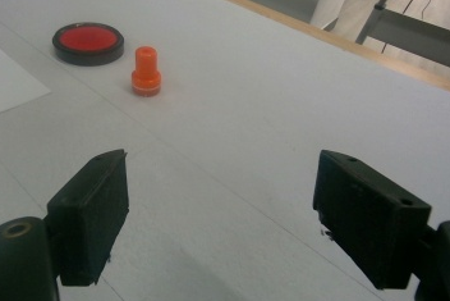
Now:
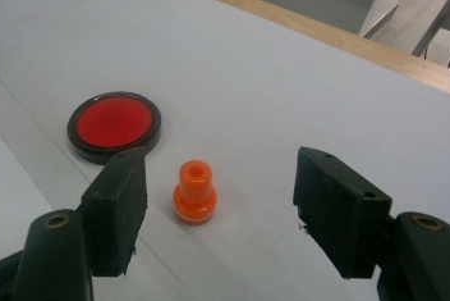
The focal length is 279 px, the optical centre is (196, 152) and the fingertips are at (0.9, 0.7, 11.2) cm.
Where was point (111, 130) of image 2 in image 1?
[86, 42]
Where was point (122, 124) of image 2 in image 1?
[94, 40]
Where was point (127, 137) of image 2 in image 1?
[97, 47]
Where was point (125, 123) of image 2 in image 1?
[97, 40]
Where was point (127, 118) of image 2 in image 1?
[98, 37]
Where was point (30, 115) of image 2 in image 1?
[19, 35]
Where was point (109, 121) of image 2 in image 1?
[84, 37]
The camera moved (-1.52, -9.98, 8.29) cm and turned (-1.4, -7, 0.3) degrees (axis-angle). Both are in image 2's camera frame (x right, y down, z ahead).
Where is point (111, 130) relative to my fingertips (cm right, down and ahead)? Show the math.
In image 1: (86, 42)
Lens distortion: small
Without the rotation = (86, 42) rotated by (1.4, 7, -0.3) degrees = (122, 39)
Disparity in y = 39 - 130 = -91 px
Pixels from centre = 39 - 152 = -113 px
Depth = (focal length × move down - pixels from centre × move ahead) / disparity = (279 × (-9.98) - (-113) × 8.29) / (-91) = (-2784.42 - (-936.77)) / (-91) = -1847.65 / (-91) = 20.3 cm
Right of the camera = (x - centre x) × depth / focal length = (111 - 196) × 20.3 / 279 = -6.2 cm
Down from the camera = (y - centre y) × depth / focal length = (130 - 152) × 20.3 / 279 = -1.6 cm
Offset = (right, down, depth) - fingertips = (-6.2, -1.6, 20.3) - (0.9, 0.7, 11.2) = (-7.1, -2.3, 9.1) cm
Is that point where the fingertips would close? no
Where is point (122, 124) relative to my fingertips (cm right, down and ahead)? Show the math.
In image 1: (94, 40)
Lens distortion: small
Without the rotation = (94, 40) rotated by (1.4, 7, -0.3) degrees = (130, 37)
Disparity in y = 37 - 124 = -87 px
Pixels from centre = 37 - 152 = -115 px
Depth = (focal length × move down - pixels from centre × move ahead) / disparity = (279 × (-9.98) - (-115) × 8.29) / (-87) = (-2784.42 - (-953.35)) / (-87) = -1831.07 / (-87) = 21.0 cm
Right of the camera = (x - centre x) × depth / focal length = (122 - 196) × 21.0 / 279 = -5.6 cm
Down from the camera = (y - centre y) × depth / focal length = (124 - 152) × 21.0 / 279 = -2.1 cm
Offset = (right, down, depth) - fingertips = (-5.6, -2.1, 21.0) - (0.9, 0.7, 11.2) = (-6.5, -2.8, 9.8) cm
Is that point where the fingertips would close? no
